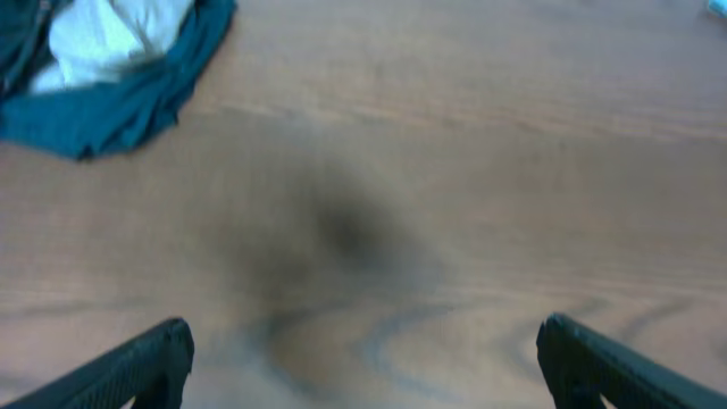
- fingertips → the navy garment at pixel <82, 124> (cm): 31.6
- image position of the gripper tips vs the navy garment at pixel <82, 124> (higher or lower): lower
